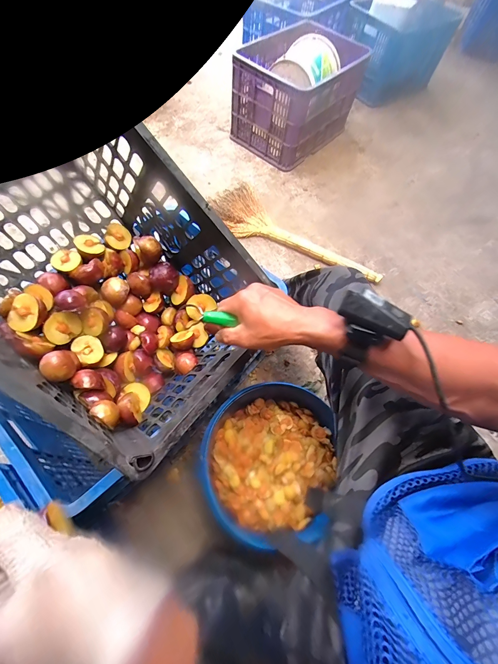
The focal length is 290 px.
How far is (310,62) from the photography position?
1.051 meters

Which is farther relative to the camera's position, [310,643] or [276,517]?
[276,517]

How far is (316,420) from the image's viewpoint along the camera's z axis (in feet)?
1.912

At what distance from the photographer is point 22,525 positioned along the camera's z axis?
0.678ft

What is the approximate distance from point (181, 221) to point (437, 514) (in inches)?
20.92

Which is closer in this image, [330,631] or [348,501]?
[330,631]

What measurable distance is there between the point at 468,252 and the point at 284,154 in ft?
2.859

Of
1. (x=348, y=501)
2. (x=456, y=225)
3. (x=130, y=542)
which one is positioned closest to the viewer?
(x=348, y=501)

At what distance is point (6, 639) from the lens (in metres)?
0.170

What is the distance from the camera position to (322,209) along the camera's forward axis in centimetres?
121.1

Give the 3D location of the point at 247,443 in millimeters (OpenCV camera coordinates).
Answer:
(-2, 226, 585)

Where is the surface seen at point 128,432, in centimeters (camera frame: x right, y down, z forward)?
(-19.0, 15.9, 45.6)

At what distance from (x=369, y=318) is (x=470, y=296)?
3.387ft

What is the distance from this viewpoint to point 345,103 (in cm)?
131.9

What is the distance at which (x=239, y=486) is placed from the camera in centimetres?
54.2

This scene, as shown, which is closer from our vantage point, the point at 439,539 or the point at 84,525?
the point at 439,539

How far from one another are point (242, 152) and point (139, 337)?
1094mm

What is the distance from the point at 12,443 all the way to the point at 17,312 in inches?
7.85

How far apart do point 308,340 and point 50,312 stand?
437 millimetres

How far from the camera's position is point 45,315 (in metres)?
0.483

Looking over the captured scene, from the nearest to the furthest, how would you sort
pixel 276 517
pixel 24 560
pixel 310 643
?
pixel 24 560 < pixel 310 643 < pixel 276 517

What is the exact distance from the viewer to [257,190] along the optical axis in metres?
1.190

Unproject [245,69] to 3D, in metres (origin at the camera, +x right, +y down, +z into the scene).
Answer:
(-0.013, -0.967, 1.064)
